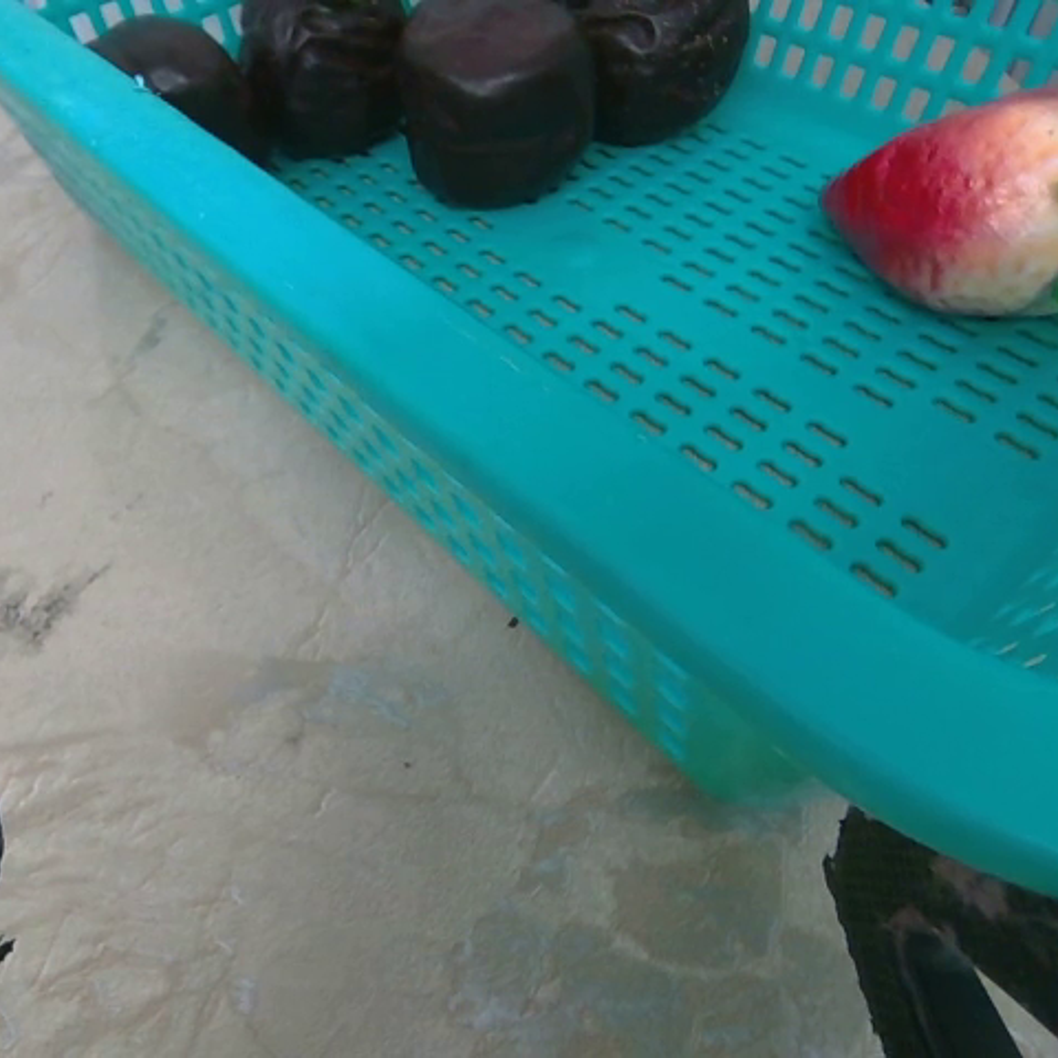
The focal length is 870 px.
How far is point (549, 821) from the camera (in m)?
0.156
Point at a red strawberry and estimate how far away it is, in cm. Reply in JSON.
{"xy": [968, 197], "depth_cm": 19.2}
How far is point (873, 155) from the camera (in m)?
0.214
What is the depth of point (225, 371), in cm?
23.8
